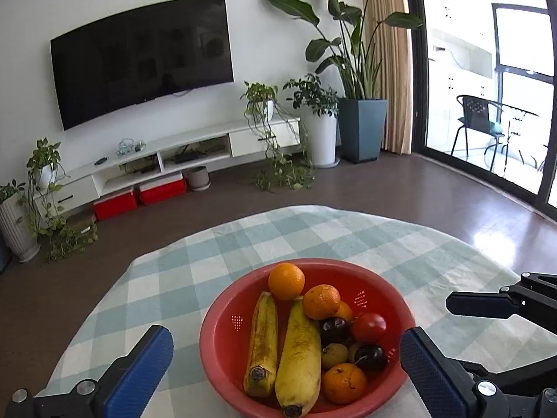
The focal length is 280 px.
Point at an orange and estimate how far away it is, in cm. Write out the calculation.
Pixel: (286, 281)
Edge pixels: (286, 262), (286, 300)
Apparent size = 300 - 262 = 38 px
True size ≈ 4.0 cm
Depth = focal length × true size / apparent size = 280 × 4.0 / 38 = 29.5 cm
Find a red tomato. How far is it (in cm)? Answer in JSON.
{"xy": [369, 327], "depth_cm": 22.5}
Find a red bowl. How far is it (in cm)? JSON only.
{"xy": [223, 348], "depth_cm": 24.0}
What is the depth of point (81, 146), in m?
1.541
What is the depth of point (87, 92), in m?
1.331
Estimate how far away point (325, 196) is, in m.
1.702
